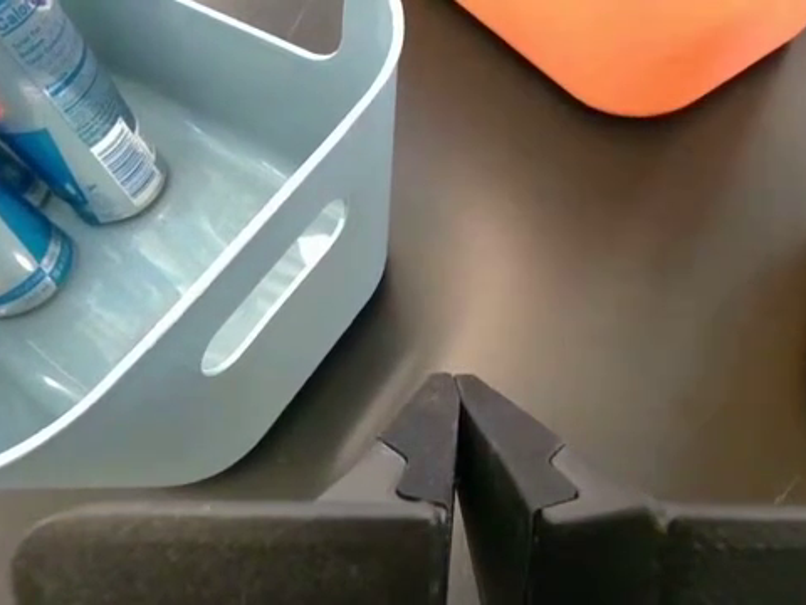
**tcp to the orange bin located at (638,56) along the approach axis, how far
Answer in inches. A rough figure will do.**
Something like 7 in.

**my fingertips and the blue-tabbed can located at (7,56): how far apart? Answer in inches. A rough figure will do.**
Around 9 in, I'd say.

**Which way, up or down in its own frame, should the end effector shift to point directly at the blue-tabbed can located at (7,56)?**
Move the gripper up.

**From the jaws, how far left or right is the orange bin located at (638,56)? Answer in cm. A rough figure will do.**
Approximately 10 cm right.

